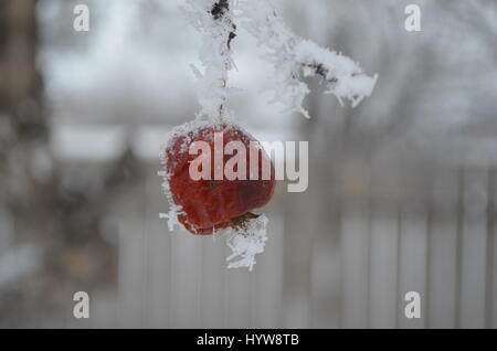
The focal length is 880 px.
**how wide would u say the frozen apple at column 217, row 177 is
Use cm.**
3.0

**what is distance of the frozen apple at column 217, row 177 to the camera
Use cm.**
23.5

